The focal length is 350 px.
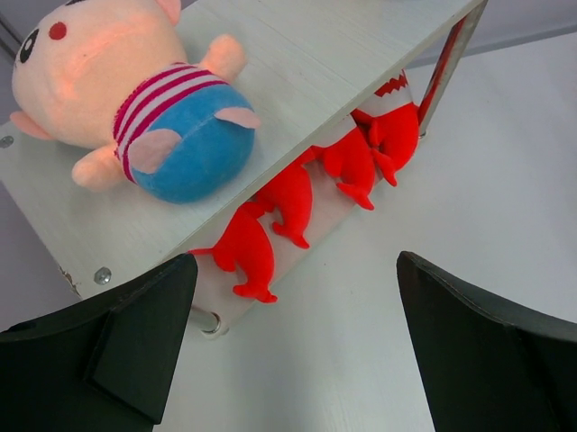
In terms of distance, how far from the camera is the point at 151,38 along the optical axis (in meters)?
0.216

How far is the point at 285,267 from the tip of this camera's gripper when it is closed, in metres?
0.386

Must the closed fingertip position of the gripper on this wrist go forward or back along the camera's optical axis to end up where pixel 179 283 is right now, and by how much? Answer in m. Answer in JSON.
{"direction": "back", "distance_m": 0.019}

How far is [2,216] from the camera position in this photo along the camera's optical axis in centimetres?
45.2

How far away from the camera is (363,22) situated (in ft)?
1.070

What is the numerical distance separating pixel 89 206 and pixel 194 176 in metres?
0.107

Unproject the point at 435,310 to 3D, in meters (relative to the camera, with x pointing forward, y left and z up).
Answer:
(0.108, -0.044, -0.029)

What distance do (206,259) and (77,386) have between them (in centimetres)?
47.5

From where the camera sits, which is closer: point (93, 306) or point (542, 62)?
point (93, 306)

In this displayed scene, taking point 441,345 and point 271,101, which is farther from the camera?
point 271,101

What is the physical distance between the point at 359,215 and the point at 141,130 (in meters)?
0.472

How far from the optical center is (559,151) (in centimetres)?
65.6

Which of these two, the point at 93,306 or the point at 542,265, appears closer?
the point at 93,306

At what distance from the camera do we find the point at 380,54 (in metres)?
0.309

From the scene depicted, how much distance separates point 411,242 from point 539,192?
0.257 metres

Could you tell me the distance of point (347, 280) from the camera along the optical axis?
0.581 m

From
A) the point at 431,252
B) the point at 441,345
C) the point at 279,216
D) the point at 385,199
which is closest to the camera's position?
the point at 441,345

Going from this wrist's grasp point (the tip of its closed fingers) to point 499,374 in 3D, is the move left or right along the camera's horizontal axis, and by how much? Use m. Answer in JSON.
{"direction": "right", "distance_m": 0.043}

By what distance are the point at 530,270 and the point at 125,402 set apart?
0.648 m

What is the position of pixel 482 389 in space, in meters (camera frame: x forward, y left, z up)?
(0.081, -0.044, -0.040)

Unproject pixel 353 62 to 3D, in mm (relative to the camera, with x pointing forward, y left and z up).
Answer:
(307, -53, 135)

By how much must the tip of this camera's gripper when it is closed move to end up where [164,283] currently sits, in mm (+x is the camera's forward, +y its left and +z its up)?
(-33, 43, -3)

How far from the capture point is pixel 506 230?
0.600 m

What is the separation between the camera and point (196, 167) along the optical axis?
21.0 centimetres

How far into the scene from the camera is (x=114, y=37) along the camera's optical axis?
205mm

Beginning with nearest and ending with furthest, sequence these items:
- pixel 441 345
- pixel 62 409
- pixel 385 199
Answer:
1. pixel 62 409
2. pixel 441 345
3. pixel 385 199

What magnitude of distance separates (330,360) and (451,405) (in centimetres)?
46.7
